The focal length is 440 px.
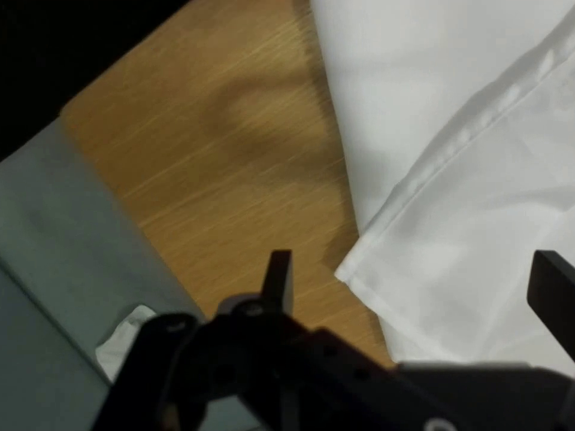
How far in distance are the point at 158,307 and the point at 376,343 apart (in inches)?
20.59

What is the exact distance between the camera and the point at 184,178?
333mm

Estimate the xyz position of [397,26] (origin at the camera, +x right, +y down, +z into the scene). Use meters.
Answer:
(0.064, -0.110, 0.251)

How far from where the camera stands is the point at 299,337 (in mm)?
97

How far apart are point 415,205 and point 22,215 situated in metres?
0.70

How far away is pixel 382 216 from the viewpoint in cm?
29.1

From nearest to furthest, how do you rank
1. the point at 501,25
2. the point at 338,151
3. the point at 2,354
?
the point at 501,25 < the point at 338,151 < the point at 2,354

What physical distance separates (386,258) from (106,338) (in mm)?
687

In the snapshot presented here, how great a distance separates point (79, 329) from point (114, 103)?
0.64m

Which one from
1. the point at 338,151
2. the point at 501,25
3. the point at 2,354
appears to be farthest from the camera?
the point at 2,354

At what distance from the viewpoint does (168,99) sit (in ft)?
1.02

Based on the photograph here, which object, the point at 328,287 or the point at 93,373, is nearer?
the point at 328,287

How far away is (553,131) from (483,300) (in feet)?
0.39

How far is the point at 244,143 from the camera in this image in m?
0.31

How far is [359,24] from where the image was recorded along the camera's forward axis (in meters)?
0.25

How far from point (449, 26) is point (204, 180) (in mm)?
194

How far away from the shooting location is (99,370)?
2.793 feet

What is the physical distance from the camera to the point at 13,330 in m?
0.75

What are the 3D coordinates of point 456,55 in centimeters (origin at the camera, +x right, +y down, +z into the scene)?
(9.8, -9.3, 24.8)

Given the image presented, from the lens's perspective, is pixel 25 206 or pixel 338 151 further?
pixel 25 206

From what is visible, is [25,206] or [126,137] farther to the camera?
[25,206]

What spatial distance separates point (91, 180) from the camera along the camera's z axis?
70.7 cm

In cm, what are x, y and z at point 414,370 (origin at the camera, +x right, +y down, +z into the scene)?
(2.8, 3.4, 9.3)
